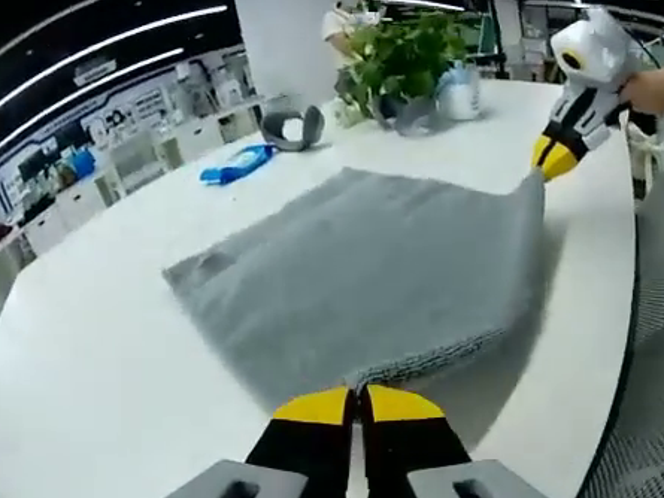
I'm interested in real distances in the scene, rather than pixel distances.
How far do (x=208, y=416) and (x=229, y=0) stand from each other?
5.609 m

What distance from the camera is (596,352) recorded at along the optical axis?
15.7cm

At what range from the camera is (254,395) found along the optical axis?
211 mm

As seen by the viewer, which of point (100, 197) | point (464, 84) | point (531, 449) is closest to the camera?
point (531, 449)

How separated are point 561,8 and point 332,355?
21.998ft

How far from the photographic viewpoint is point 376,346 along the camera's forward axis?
0.213 metres

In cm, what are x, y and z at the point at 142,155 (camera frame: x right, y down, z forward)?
(-163.3, -76.7, 225.6)

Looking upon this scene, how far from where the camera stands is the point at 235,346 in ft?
0.835

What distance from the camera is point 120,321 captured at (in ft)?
1.067

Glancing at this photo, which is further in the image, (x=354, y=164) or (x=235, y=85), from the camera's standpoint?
(x=235, y=85)

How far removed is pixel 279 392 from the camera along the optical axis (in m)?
0.206

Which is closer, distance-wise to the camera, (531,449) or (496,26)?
(531,449)

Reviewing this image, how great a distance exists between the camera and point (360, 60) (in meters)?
0.741

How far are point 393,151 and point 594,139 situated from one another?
408 mm

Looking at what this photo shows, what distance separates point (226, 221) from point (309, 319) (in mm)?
289

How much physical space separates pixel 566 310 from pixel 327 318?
0.647ft

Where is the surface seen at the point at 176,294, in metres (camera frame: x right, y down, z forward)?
(-0.187, 0.054, 0.344)

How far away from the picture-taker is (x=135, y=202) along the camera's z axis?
31.42 inches

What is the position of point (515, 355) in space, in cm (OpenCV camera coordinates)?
(12.5, 7.5, 18.3)

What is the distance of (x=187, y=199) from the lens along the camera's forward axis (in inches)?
25.42

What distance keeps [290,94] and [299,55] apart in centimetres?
44.9

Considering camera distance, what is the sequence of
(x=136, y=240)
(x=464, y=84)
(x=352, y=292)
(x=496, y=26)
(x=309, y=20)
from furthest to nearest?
(x=309, y=20) > (x=496, y=26) > (x=464, y=84) > (x=136, y=240) > (x=352, y=292)

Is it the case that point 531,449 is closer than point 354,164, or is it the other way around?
point 531,449
